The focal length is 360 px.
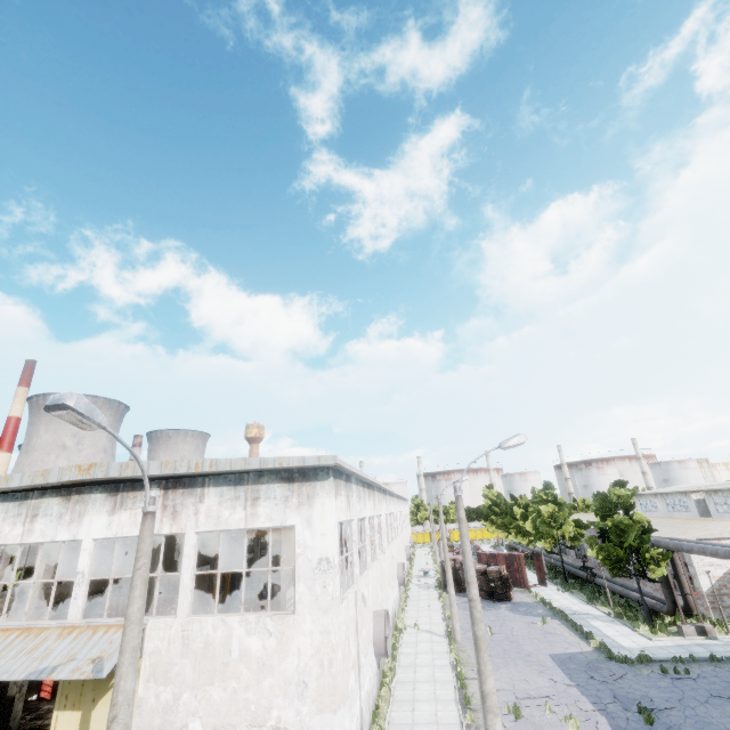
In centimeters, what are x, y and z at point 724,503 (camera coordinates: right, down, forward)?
(5133, 1977, 5206)

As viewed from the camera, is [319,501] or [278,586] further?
[278,586]

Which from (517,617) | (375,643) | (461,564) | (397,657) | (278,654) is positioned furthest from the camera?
(461,564)

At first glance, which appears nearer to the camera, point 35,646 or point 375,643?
point 35,646

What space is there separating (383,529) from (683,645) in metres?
18.6

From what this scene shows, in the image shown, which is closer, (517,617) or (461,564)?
(517,617)

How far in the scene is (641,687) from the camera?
1677cm

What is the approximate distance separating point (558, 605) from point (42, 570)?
35.7 meters

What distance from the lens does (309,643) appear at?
11.4 m

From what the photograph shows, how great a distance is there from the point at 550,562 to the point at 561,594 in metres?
12.8

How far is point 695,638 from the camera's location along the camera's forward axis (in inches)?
853

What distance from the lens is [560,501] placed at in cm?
3888

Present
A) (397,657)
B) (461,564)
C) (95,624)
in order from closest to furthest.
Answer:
(95,624), (397,657), (461,564)

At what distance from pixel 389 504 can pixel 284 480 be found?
2426cm

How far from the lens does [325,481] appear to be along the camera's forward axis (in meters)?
13.0

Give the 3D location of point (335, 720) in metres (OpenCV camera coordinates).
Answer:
(-0.84, 10.30, 10.59)

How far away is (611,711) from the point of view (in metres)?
15.1

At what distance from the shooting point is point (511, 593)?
32938 mm

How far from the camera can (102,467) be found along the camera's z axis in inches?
545

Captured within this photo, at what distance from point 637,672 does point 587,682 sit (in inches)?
115

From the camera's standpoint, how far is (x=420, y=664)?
20844mm

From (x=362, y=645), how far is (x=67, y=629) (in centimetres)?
1069

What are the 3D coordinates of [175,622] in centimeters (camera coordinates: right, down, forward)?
(-631, 855, 1213)
